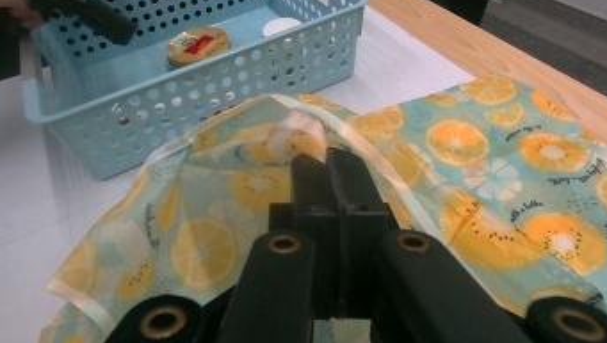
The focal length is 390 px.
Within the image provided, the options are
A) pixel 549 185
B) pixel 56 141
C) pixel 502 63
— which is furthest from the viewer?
pixel 502 63

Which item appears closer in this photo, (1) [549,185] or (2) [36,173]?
(1) [549,185]

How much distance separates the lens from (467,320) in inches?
2.17

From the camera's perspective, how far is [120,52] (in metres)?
0.446

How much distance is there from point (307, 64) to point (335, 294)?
0.294 metres

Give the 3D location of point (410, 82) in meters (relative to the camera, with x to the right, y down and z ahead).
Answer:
(0.106, -0.089, 0.387)

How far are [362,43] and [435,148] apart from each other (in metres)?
0.169

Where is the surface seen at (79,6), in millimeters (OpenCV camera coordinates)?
(-166, -123, 275)

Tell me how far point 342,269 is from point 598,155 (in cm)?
31.1

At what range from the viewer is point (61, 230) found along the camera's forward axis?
0.305 m

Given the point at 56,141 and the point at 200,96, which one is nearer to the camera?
the point at 200,96

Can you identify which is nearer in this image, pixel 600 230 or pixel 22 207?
pixel 600 230

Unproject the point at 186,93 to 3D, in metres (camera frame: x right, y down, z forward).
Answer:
(-0.095, -0.063, 0.307)

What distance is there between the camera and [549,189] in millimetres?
291

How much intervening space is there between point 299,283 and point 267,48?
279 mm

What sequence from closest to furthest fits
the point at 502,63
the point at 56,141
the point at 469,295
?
1. the point at 469,295
2. the point at 56,141
3. the point at 502,63

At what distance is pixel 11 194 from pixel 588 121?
530 mm

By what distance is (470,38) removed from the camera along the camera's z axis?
1.519ft

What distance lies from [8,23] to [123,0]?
0.424 ft

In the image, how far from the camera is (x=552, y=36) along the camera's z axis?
1.494 m

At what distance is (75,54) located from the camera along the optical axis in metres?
0.429

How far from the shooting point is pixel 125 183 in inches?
13.03

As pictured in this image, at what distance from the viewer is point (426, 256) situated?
71 mm
